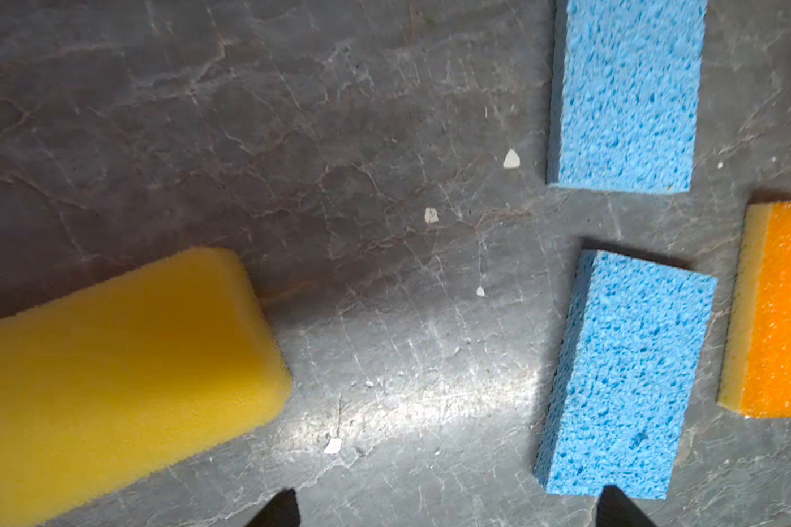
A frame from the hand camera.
Of the two ends of the x-interval covering the blue sponge located at x=641, y=305 and the thick yellow sponge located at x=64, y=399, which, left or right, is set by the blue sponge located at x=641, y=305?
right
Moving sideways, through which edge could the thick yellow sponge located at x=64, y=399 leave the frame only after the longer trip: right or left?
right
Would the blue sponge located at x=641, y=305 have to move leftward in the picture to reach its centre?
yes
